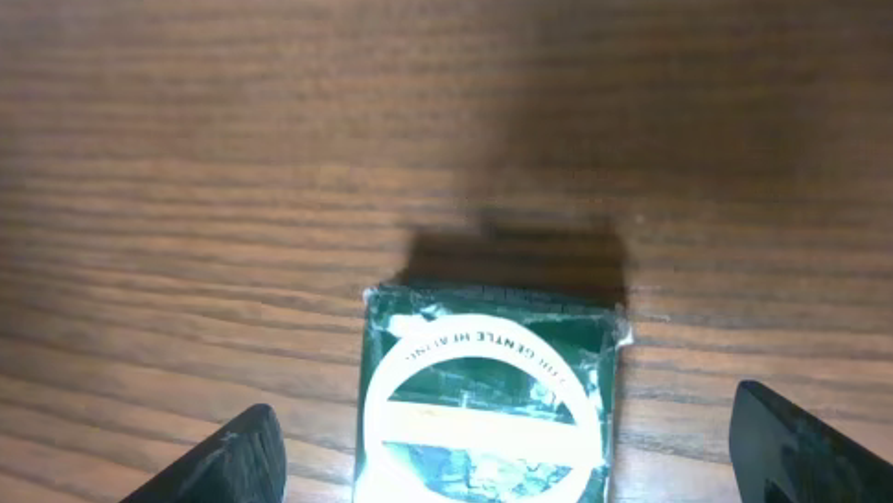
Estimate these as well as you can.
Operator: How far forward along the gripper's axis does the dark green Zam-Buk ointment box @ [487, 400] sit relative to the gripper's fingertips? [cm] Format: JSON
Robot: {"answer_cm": 3.0}
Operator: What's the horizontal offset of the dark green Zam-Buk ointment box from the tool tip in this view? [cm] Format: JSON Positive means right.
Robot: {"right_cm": -0.1}
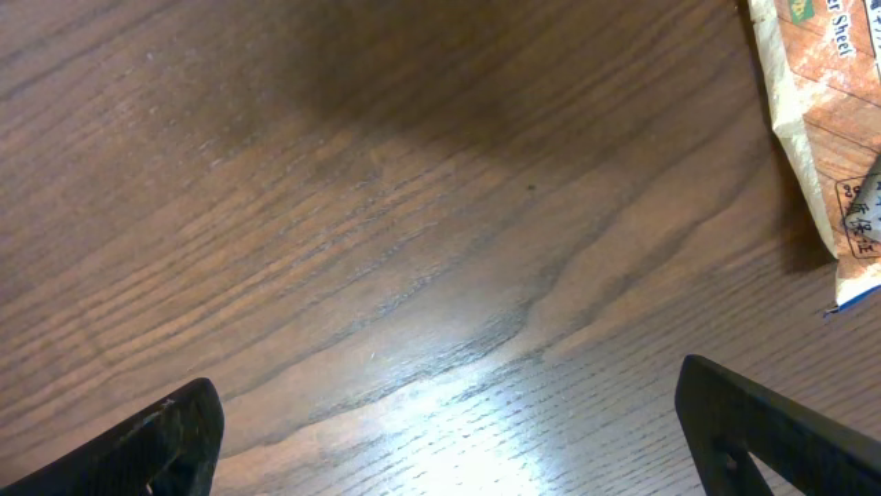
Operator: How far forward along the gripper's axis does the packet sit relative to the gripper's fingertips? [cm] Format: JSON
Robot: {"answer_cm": 8.9}
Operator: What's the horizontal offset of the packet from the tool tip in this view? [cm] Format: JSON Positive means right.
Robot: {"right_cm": 12.4}
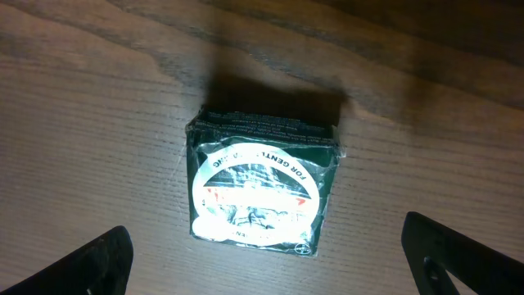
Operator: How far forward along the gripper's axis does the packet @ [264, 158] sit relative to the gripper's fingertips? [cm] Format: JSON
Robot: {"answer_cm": 2.4}
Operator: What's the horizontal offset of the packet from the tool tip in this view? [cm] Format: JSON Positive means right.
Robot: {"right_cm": 0.2}
